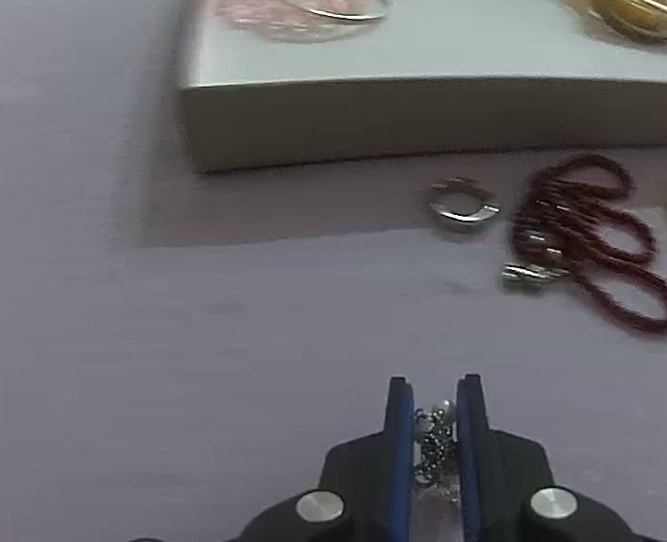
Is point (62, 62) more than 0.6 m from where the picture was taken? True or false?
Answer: false
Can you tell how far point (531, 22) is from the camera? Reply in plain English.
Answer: About 0.279 m.
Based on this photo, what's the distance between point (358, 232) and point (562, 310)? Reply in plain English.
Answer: They're about 0.067 m apart.
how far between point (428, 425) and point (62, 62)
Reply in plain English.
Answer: approx 0.246 m
